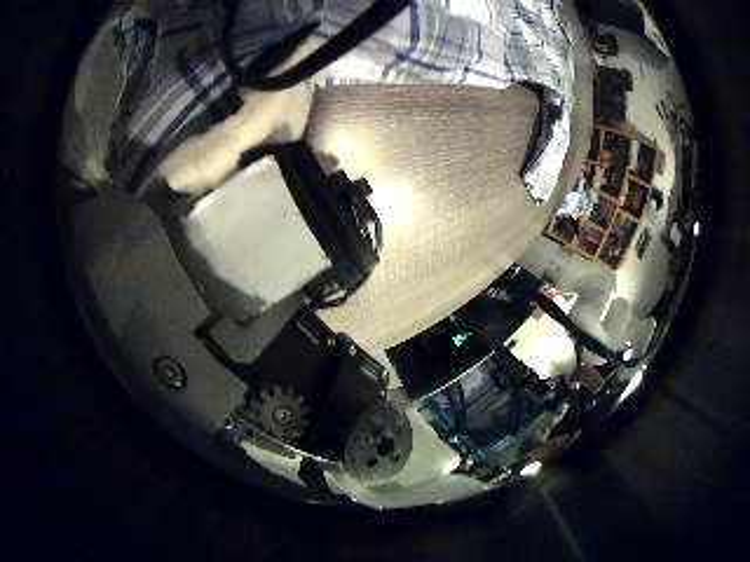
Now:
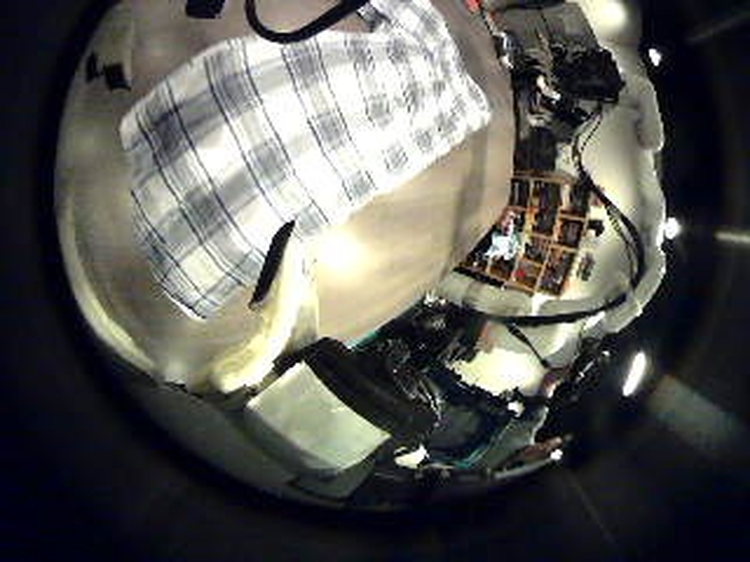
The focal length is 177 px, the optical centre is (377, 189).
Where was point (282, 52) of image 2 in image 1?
out of view
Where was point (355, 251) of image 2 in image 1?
[423, 206]
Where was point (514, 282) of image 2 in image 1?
[576, 246]
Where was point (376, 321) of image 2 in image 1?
[445, 311]
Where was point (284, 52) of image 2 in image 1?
out of view
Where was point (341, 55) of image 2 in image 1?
out of view
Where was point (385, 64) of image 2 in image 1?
out of view
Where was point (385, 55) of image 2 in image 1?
out of view
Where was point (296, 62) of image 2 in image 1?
out of view
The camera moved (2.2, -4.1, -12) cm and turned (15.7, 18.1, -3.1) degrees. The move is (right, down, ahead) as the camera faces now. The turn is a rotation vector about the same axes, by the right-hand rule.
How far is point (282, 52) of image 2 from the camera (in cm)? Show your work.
Match in image 1: out of view, so can't triangulate
Depth by eye ~ 11.1 cm
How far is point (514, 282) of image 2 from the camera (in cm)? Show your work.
Match in image 1: (576, 246)
Lens distortion: too large to triangulate
Depth by eye ~ 184.5 cm
